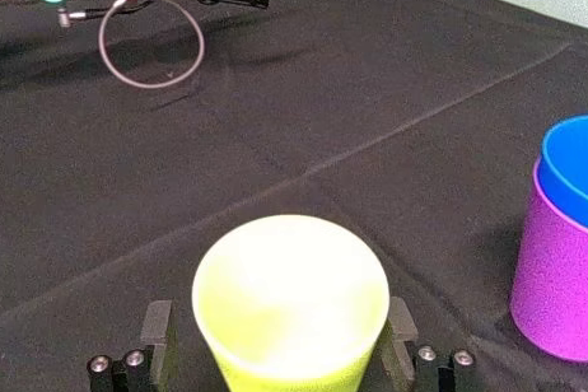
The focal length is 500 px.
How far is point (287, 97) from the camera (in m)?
0.411
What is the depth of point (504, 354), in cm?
22.5
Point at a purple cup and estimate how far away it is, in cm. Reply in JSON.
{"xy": [579, 284], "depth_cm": 18.6}
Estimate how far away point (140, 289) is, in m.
0.270
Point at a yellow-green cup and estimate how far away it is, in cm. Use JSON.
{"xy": [292, 290], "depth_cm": 19.7}
